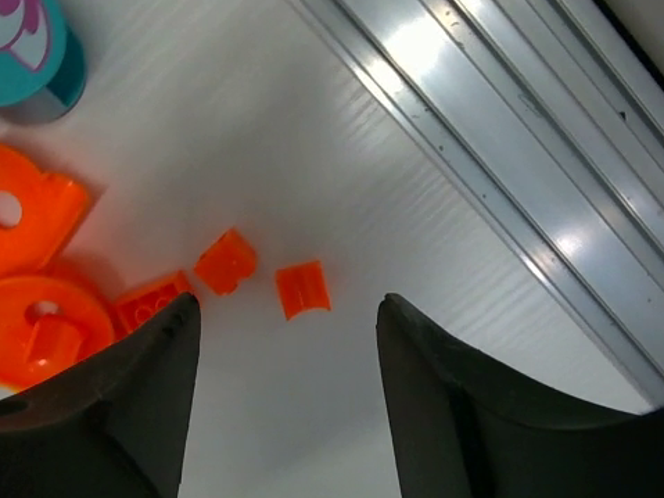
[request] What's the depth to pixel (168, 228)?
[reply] Approximately 7.1 in.
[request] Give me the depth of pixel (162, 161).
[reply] Pixel (162, 161) sits about 6.9 in away.
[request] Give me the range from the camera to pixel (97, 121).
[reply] The depth is 6.7 in.
